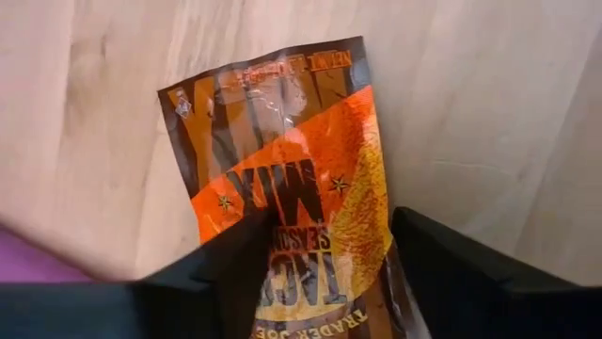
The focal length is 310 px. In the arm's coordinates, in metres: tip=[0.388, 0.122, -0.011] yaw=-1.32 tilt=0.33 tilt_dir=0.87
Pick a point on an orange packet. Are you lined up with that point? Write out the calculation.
Orange packet: pixel (283, 179)
Going straight down, the gripper lands at: (331, 225)
Error right in the image ≈ -0.013 m
Error up in the image ≈ 0.019 m
Image right, in the arm's axes = (cos(yaw), sin(yaw)) = (cos(-1.32), sin(-1.32)) = (0.248, -0.969)
Image up, in the arm's axes = (-sin(yaw), cos(yaw)) = (0.969, 0.248)
Move = error right * image right + error up * image up = -0.013 * (0.248, -0.969) + 0.019 * (0.969, 0.248) = (0.015, 0.017) m
New position = tip + move = (0.388, 0.122) + (0.015, 0.017) = (0.403, 0.139) m
Distance to move = sqrt(0.015^2 + 0.017^2) = 0.023 m
Lined up (within 0.02 m)? 0.023 >= 0.02, so no
